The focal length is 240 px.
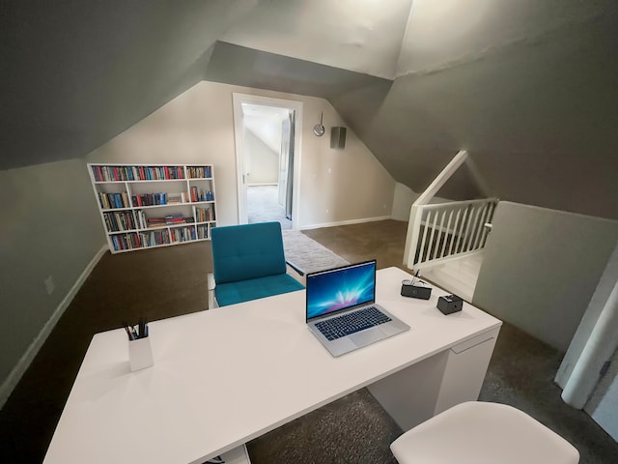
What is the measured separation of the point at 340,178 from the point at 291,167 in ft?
3.21

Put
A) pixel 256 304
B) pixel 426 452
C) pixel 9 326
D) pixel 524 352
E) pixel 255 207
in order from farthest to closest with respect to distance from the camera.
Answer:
pixel 255 207 > pixel 524 352 > pixel 9 326 > pixel 256 304 > pixel 426 452

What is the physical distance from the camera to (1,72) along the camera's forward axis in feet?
2.51

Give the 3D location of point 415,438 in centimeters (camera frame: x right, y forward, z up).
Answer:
(35, 81, -68)

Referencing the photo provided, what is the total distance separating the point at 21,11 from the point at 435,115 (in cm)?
307

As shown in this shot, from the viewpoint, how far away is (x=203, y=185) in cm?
371

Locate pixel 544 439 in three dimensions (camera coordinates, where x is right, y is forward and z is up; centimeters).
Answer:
(76, 79, -67)

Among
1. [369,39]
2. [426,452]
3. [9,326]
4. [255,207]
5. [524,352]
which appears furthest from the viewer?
[255,207]

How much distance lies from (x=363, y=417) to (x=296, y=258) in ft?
6.94

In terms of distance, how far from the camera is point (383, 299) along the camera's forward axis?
1.29 metres

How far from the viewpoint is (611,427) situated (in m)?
1.33

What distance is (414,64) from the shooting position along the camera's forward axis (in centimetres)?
238

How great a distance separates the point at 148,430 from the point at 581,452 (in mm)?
2027

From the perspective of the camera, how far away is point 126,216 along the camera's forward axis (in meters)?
3.26

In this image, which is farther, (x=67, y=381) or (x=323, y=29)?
(x=323, y=29)

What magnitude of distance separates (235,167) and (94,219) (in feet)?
6.26

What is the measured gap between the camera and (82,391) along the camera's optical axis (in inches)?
29.4

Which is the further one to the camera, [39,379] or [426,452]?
[39,379]

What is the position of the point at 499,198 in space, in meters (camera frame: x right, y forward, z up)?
(2.44, 3.12, 0.43)

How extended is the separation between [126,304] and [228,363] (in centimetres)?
200

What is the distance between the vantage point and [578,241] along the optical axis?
1.76 metres

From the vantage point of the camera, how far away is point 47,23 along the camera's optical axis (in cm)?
73
